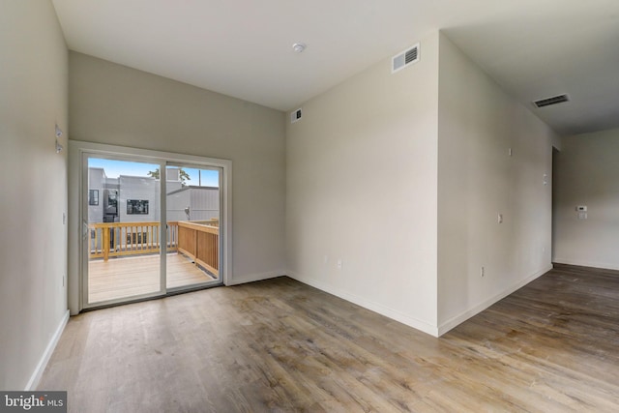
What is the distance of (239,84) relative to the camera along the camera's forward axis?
13.0 feet

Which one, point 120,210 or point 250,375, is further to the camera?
point 120,210

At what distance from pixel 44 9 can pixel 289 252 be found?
13.7 ft

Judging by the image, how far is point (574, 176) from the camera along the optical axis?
6176 mm

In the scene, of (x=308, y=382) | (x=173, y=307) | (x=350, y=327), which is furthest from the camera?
(x=173, y=307)

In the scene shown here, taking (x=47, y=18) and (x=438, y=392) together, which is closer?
(x=438, y=392)

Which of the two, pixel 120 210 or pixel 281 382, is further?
pixel 120 210

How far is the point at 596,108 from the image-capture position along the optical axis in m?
4.57

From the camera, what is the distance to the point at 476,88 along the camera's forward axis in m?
3.29

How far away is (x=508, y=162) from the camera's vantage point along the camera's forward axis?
3928mm

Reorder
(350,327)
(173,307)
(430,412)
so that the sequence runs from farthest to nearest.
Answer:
(173,307) > (350,327) > (430,412)

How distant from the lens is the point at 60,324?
269 centimetres

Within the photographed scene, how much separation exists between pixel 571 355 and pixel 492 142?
2522mm

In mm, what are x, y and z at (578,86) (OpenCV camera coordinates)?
(3903, -1738, 3824)

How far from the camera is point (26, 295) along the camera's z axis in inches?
72.1

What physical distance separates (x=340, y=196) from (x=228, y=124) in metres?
2.24

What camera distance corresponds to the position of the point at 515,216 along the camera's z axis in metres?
4.13

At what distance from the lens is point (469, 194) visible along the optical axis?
314 centimetres

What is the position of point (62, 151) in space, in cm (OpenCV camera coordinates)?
(-264, -59, 282)

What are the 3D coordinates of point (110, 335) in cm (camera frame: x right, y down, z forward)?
(-201, 130, 267)

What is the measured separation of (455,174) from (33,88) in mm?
3787

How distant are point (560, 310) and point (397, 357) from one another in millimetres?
2613

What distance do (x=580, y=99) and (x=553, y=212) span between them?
333 cm
